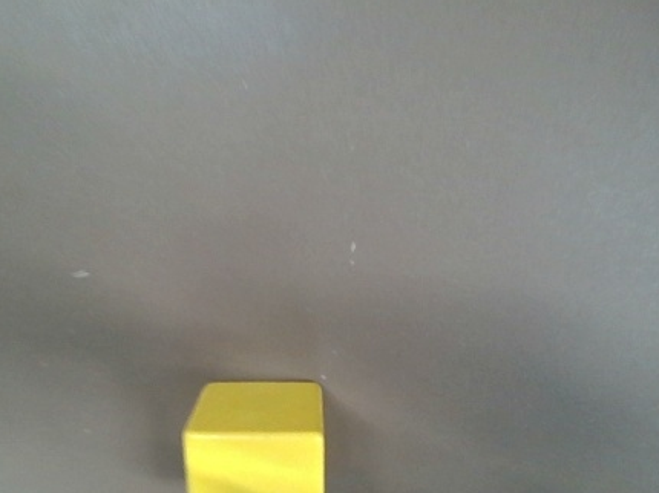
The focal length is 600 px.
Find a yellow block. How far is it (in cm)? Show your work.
Pixel: (253, 434)
Edge pixels: (186, 466), (324, 466)
Apparent span = 324 - 186 = 138 px
Actual span ≈ 5.0 cm
Distance from the camera = focal length · actual span / apparent span = 600 · 5.0 / 138 = 21.7 cm
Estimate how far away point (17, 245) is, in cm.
24.2
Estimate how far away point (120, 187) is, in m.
0.234
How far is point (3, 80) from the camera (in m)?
0.224
